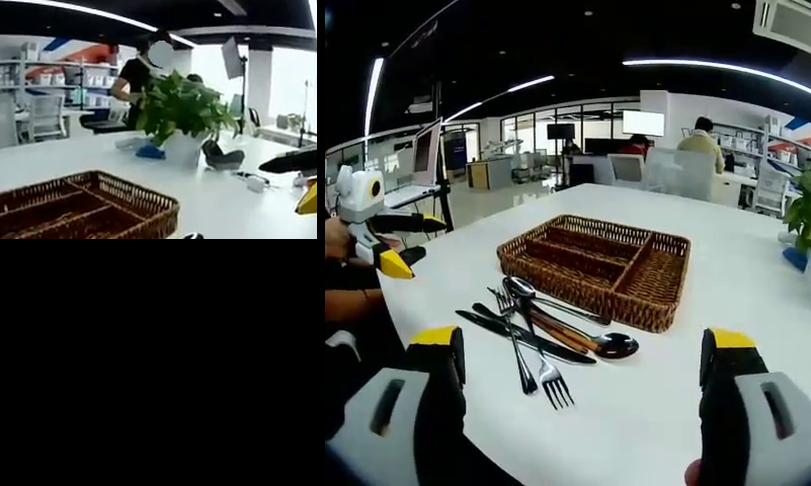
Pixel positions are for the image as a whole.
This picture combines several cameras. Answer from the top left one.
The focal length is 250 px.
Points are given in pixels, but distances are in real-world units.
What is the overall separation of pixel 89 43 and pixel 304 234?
5.08 meters

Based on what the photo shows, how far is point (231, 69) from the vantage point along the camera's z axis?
2.09 metres

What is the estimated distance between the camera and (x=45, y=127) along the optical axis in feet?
8.70

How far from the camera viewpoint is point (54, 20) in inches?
160.58

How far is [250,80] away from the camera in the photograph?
15.158ft

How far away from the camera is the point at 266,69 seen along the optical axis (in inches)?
173.91

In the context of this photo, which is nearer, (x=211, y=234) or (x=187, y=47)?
(x=211, y=234)

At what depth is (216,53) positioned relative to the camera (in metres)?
4.78

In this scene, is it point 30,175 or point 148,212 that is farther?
point 30,175

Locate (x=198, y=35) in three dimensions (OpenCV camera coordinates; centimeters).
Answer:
(89.7, -182.2, 502.3)

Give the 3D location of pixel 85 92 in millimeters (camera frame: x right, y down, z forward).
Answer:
(-1372, -550, 4523)

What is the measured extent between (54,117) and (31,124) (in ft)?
0.97

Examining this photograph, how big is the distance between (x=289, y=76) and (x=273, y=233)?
14.708 ft

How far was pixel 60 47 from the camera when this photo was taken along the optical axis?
4.38 meters

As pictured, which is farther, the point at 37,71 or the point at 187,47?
the point at 187,47

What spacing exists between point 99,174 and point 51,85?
4.06 meters

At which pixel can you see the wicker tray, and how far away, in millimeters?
(65, 226), 305 millimeters

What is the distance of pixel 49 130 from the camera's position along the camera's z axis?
2.67 meters
